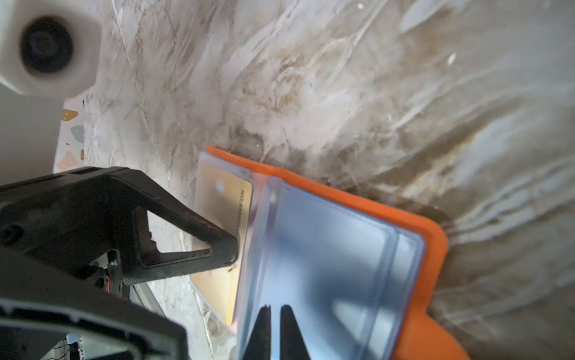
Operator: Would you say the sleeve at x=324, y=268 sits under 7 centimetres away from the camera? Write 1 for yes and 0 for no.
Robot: 0
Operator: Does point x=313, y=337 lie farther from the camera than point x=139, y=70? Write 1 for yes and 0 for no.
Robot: 0
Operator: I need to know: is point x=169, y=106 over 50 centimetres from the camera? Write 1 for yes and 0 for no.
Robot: 0
